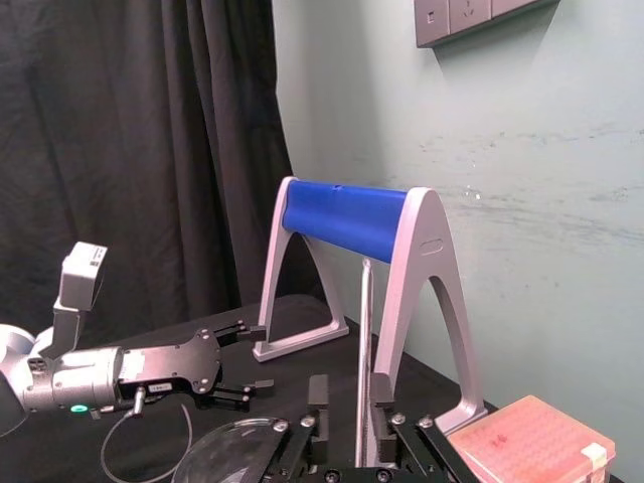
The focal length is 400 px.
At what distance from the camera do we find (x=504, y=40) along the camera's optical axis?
635 millimetres

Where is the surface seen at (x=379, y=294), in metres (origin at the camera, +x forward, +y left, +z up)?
(1.102, -0.149, -0.129)

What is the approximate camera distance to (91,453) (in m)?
0.448

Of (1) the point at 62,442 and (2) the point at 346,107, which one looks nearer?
(1) the point at 62,442

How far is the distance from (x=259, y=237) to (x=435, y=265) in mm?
644

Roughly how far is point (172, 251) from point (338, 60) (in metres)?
0.688

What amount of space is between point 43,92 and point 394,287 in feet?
3.792

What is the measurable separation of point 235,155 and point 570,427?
2.611 feet

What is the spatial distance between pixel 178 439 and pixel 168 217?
0.764m

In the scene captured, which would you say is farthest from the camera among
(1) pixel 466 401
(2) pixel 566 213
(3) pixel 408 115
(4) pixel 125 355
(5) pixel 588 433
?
(3) pixel 408 115

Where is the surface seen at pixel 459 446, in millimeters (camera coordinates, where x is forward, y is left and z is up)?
(345, -117, -174)

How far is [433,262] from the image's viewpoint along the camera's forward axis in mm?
359

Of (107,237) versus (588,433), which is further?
(107,237)

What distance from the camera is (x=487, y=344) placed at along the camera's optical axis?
31.60 inches

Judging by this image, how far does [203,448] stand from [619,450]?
66.1 cm

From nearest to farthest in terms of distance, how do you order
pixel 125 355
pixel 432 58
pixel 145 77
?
pixel 125 355 → pixel 432 58 → pixel 145 77

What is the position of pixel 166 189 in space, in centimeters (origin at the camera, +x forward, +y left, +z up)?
(108.9, 44.0, 16.1)

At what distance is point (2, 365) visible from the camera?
1.138 feet

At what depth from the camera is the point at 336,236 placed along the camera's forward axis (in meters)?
0.459

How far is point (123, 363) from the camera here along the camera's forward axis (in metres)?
0.387

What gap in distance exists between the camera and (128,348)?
694 millimetres

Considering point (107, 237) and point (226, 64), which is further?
point (107, 237)

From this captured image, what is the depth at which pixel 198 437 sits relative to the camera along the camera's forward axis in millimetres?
460
